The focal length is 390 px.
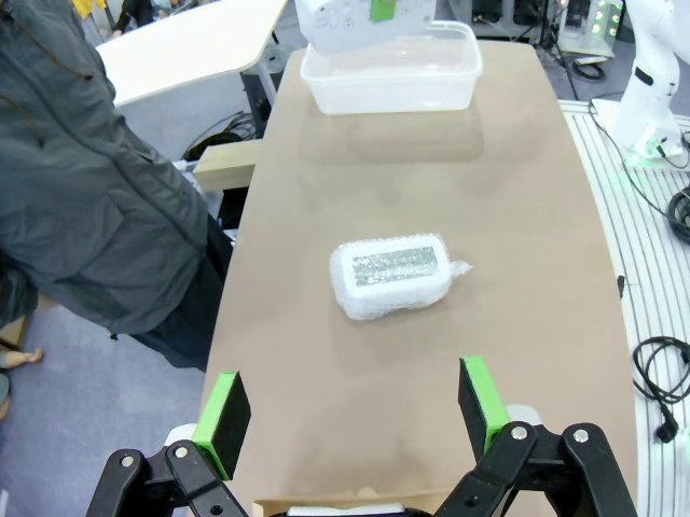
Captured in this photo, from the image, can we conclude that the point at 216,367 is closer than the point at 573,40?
Yes

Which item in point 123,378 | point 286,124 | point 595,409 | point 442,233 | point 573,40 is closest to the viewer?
point 595,409

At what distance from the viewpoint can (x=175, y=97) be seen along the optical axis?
2465mm

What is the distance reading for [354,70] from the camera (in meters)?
0.80

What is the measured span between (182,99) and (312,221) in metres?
2.39

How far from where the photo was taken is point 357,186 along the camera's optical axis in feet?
2.09

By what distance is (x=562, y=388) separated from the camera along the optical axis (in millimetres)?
438

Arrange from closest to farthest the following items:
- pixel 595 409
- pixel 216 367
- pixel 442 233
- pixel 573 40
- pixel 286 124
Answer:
1. pixel 595 409
2. pixel 216 367
3. pixel 442 233
4. pixel 286 124
5. pixel 573 40

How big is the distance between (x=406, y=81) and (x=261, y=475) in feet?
2.13

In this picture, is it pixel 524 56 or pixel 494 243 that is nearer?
pixel 494 243

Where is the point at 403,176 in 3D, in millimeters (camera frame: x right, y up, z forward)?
(92, 147, 634)

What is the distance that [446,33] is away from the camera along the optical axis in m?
0.69

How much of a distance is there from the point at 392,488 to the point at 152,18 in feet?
14.65

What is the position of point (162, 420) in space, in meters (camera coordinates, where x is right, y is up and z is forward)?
(-0.800, -0.671, 1.467)

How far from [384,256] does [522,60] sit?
0.64 m

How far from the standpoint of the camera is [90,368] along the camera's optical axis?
163.1 centimetres

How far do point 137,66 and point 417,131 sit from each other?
1.01 m

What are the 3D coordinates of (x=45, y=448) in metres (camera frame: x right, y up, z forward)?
(-1.588, -0.966, 1.448)

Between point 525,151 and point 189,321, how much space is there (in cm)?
71.0

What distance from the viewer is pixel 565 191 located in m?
0.58

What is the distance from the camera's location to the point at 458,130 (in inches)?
26.31

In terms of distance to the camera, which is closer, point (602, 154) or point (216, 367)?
point (216, 367)

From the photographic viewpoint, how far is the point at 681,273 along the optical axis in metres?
0.60
